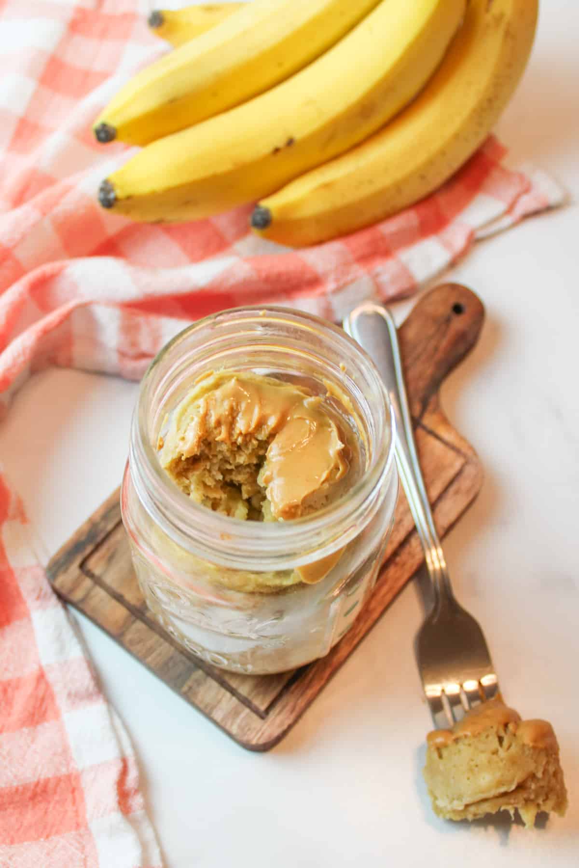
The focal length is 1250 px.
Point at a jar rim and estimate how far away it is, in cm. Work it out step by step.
Location: (257, 535)
Edge pixels: (197, 321), (296, 566)
Size in the image = √((296 - 197)² + (566 - 321)²) = 264 px
Actual size ≈ 7.3 cm
Distance = focal length · actual size / size in the image = 1250 · 7.3 / 264 = 34.6 cm
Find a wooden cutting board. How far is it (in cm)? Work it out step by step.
Location: (291, 694)
Edge pixels: (152, 669), (482, 322)
Size in the image = √((482 - 152)² + (669 - 322)²) = 479 px
Actual size ≈ 16.4 cm
Distance = focal length · actual size / size in the image = 1250 · 16.4 / 479 = 42.8 cm
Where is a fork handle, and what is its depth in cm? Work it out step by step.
Location: (406, 457)
Edge pixels: (367, 301), (445, 603)
Size in the image = √((445 - 367)² + (603 - 301)²) = 312 px
Actual size ≈ 11.3 cm
Distance = focal length · actual size / size in the image = 1250 · 11.3 / 312 = 45.3 cm
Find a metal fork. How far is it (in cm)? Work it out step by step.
Location: (445, 621)
Edge pixels: (371, 302), (462, 715)
Size in the image = √((462 - 371)² + (715 - 302)²) = 423 px
Actual size ≈ 14.3 cm
Distance = focal length · actual size / size in the image = 1250 · 14.3 / 423 = 42.3 cm
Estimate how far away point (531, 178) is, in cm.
52.7
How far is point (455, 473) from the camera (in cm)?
44.9
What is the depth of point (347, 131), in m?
0.49
